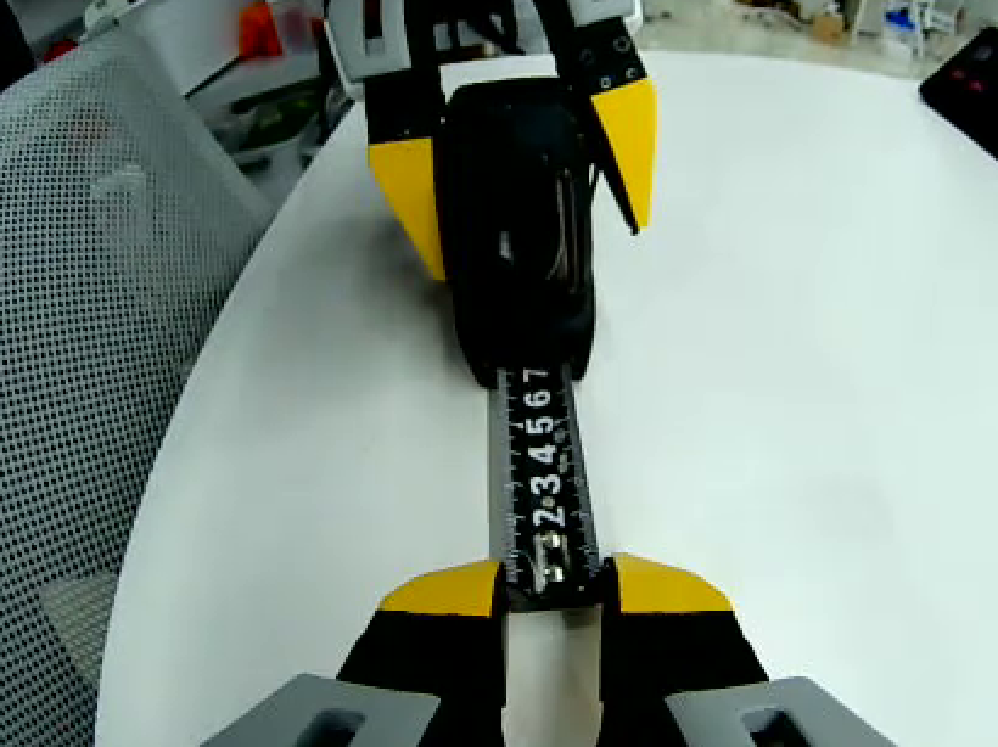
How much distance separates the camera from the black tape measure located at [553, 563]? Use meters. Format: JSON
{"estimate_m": 0.116}
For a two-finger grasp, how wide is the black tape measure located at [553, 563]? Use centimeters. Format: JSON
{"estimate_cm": 2.4}
